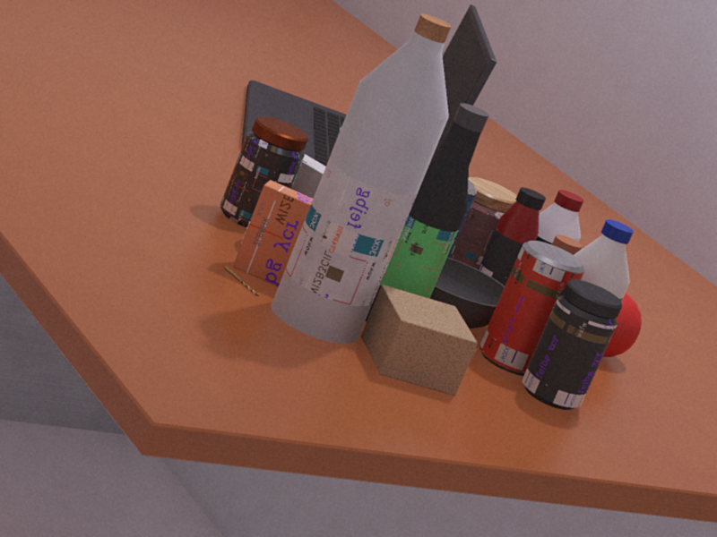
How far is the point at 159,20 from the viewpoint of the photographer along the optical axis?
304.5 cm

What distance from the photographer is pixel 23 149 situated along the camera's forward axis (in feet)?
7.415

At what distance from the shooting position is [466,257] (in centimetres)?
240.9

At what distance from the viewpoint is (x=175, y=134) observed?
2529mm

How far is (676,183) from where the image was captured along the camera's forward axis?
2.920 metres

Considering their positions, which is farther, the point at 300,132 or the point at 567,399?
the point at 300,132

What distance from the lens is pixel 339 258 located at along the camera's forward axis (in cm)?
203.4

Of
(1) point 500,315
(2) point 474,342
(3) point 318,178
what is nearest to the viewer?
(2) point 474,342

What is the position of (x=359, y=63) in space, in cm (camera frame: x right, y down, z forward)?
(0.2, -30.4, 327.7)

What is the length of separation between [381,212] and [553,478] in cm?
28.9

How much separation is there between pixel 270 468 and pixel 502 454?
253 mm

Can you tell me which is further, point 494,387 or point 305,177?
point 305,177

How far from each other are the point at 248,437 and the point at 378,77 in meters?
0.401

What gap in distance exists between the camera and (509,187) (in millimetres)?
2906

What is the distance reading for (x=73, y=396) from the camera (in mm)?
3846

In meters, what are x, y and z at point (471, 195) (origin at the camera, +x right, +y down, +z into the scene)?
(0.120, -0.077, 2.340)

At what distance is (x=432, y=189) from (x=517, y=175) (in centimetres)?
88.5

